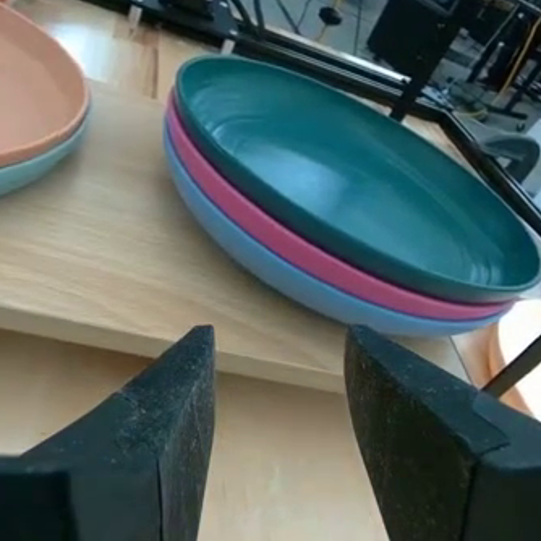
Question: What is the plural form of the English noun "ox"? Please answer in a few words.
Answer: Oxen

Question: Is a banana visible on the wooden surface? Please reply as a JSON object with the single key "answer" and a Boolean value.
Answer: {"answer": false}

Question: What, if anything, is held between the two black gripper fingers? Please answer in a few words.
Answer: Nothing is held

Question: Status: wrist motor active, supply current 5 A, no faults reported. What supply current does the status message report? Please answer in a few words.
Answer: 5 A

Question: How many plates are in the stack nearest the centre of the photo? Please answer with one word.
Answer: Three

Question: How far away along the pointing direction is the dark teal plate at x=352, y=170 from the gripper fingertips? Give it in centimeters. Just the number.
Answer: 22

